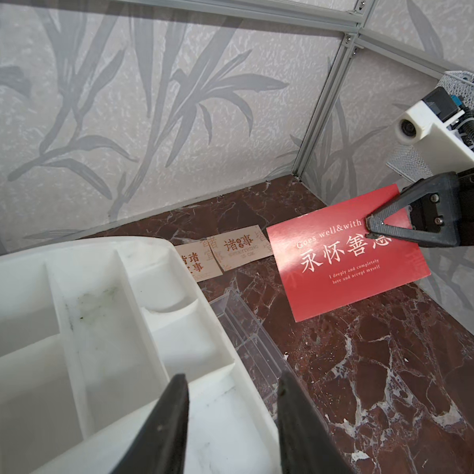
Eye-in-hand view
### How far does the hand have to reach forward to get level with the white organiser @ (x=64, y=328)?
0.072 metres

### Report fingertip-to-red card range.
0.209 metres

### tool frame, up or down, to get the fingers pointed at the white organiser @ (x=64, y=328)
down

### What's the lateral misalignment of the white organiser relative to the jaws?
0.114 metres left

